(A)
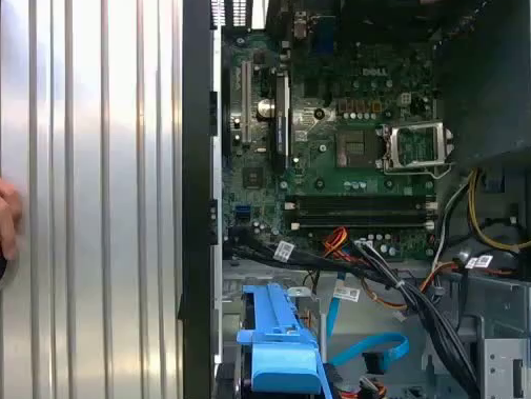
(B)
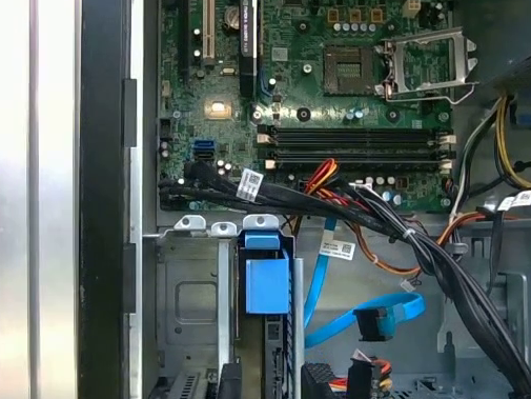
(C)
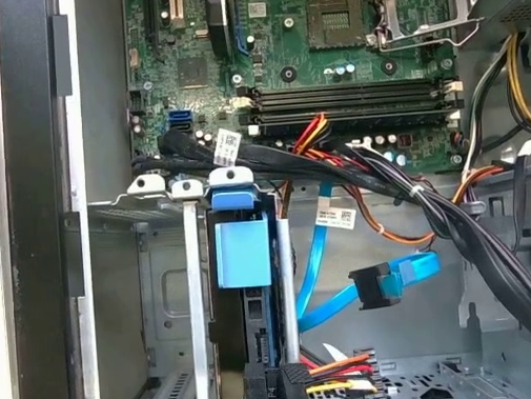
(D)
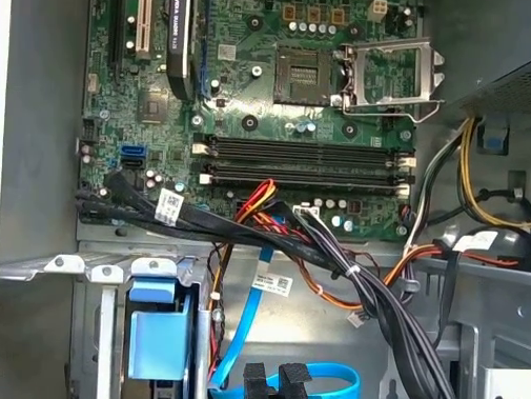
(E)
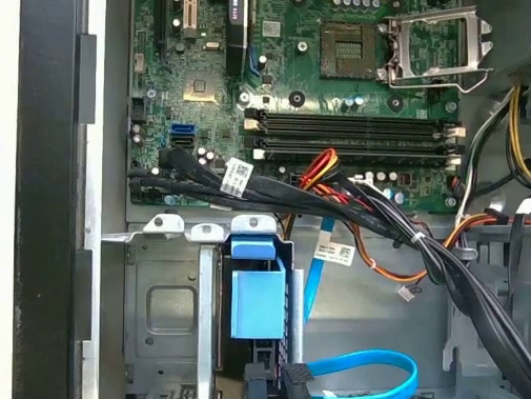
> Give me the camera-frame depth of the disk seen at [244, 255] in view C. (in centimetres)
16.6
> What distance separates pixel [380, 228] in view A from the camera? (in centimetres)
44.4
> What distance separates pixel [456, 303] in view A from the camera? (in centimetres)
39.8
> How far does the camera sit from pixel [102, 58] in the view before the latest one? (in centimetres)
30.2
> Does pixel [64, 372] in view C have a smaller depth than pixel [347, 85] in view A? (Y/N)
Y
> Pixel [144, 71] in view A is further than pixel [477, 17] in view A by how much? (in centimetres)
6.6
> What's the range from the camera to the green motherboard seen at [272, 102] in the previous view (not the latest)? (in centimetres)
31.4
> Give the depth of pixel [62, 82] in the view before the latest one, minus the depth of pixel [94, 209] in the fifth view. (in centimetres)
11.2
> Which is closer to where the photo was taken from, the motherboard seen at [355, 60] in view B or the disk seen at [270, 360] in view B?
disk
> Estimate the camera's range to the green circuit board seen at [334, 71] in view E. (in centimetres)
31.6
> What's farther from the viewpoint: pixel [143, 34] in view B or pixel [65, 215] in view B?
pixel [65, 215] in view B
